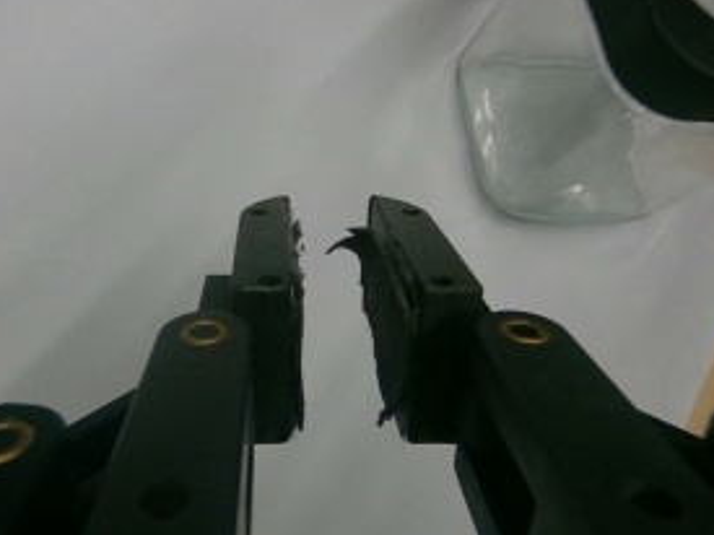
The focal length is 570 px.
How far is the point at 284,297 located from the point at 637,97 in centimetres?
11.3

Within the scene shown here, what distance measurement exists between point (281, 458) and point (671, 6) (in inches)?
5.71

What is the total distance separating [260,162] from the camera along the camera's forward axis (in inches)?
7.03

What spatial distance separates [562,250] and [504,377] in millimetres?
145

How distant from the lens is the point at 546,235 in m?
0.204

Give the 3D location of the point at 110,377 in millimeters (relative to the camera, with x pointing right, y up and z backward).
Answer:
(-66, -30, -145)

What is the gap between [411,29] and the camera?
0.214 metres

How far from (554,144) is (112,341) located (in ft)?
0.547

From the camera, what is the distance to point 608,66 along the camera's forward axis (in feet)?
0.484

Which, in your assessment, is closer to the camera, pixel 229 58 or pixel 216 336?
pixel 216 336

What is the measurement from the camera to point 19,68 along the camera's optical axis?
0.162 metres

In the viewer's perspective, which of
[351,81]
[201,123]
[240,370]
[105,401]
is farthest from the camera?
[351,81]

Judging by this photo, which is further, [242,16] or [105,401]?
[242,16]

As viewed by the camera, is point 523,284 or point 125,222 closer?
point 125,222

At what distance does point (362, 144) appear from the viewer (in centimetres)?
19.3

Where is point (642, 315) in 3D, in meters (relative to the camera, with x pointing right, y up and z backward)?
(0.096, -0.016, -0.205)

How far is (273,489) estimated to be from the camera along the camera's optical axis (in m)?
0.150

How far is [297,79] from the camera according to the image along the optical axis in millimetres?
192

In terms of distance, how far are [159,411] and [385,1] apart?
0.197m

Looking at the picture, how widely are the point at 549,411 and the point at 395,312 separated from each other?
33 millimetres

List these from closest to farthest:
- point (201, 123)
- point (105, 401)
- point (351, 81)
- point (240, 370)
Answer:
1. point (240, 370)
2. point (105, 401)
3. point (201, 123)
4. point (351, 81)

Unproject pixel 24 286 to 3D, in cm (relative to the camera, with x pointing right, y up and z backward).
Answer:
(-9.1, -0.5, -14.5)

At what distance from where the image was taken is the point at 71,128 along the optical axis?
162 millimetres
